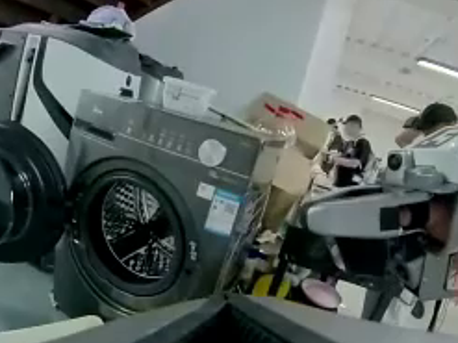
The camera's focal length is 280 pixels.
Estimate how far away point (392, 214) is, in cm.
19.8
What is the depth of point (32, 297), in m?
0.951
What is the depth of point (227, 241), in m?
0.681
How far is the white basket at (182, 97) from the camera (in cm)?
89.8
